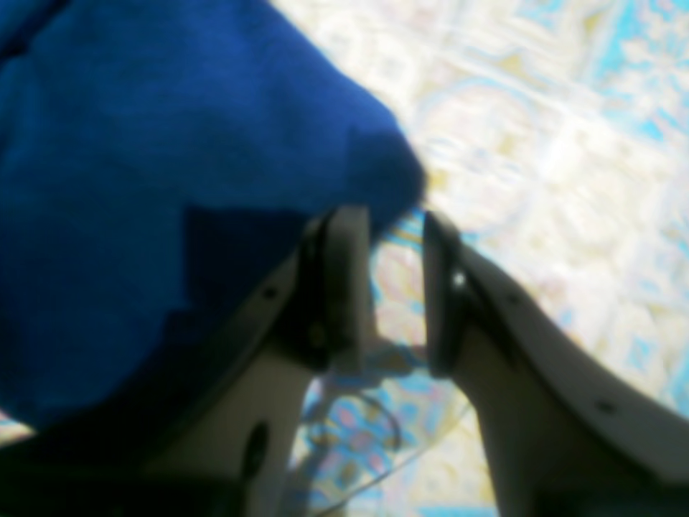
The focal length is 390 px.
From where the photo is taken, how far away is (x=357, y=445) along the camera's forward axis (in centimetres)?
23.3

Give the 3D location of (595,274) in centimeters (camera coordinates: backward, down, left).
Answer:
(-23.5, 1.0, -16.0)

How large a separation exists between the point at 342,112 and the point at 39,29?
0.384 feet

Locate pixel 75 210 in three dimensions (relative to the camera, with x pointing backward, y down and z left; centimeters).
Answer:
(-15.9, -1.8, 10.0)

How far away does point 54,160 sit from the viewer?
0.154 m

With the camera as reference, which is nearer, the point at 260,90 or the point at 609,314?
the point at 260,90

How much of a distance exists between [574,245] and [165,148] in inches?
8.76

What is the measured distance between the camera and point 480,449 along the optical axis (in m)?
0.251

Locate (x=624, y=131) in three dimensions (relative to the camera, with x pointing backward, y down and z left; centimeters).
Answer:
(-21.4, -7.5, -16.5)

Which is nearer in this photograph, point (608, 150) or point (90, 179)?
point (90, 179)

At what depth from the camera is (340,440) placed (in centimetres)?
23.0

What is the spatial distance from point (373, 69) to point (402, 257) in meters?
0.094

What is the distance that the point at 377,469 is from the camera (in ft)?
0.788

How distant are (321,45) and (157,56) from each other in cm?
6.7

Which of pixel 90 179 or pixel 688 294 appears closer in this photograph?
pixel 90 179

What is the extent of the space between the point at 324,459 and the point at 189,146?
182mm

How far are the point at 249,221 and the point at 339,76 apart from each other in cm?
7.6

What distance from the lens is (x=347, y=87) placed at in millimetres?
178

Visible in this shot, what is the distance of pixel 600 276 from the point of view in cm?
23.6

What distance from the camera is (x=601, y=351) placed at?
251 millimetres

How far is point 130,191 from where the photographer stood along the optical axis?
0.529 feet
